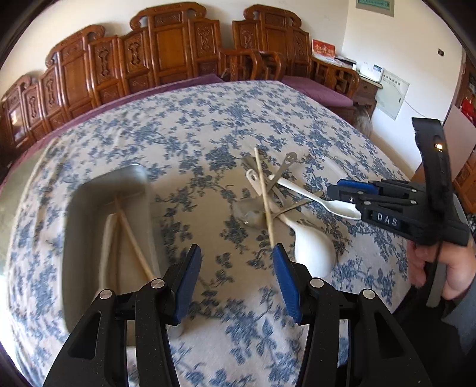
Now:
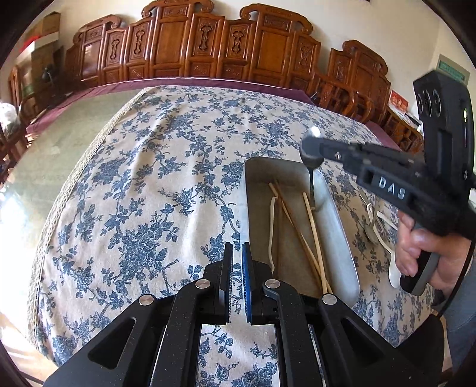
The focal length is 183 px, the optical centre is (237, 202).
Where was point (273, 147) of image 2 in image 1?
[134, 153]
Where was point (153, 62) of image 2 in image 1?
[67, 105]
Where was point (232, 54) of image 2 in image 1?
[133, 67]
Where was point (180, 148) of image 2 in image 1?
[60, 195]
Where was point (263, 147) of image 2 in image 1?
[123, 159]
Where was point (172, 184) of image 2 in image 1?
[53, 231]
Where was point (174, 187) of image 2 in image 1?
[54, 233]
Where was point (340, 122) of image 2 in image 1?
[237, 89]
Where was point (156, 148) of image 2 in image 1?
[48, 202]
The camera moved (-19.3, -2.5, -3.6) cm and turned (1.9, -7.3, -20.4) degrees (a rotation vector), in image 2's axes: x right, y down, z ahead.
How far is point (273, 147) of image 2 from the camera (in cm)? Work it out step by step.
In image 1: (134, 153)
Lens distortion: too large to triangulate
Estimated depth ~ 36.6 cm
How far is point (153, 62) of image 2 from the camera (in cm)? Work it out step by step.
In image 1: (67, 105)
Lens distortion: too large to triangulate
Estimated depth ~ 89.2 cm
